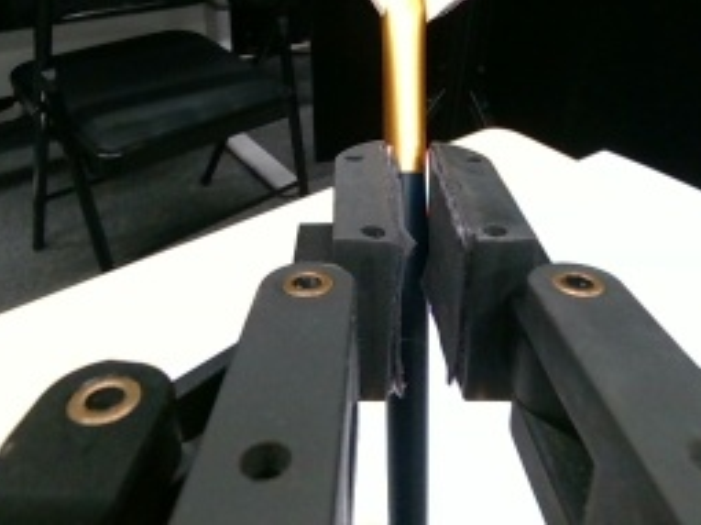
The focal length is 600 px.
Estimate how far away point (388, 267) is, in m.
0.078
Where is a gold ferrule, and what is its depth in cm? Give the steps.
Location: (402, 23)
Edges: (404, 1), (404, 171)
Apparent size = 171 - 1 = 170 px
Real size ~ 2.9 cm
Distance = focal length * real size / apparent size = 600 * 2.9 / 170 = 10.2 cm
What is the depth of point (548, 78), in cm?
118.1
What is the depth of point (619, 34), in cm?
101.7
